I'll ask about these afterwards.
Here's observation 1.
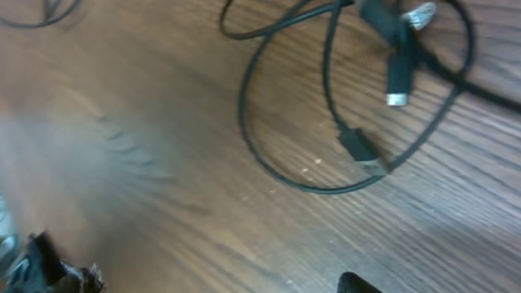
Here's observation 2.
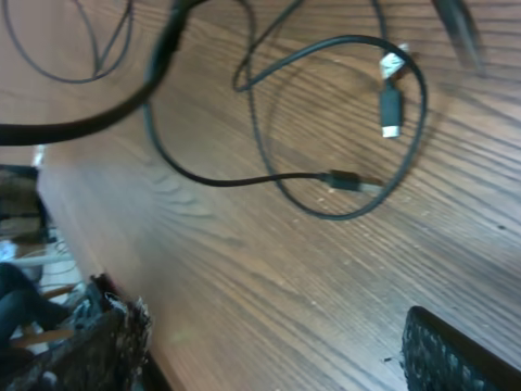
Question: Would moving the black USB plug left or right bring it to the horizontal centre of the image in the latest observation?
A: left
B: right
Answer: A

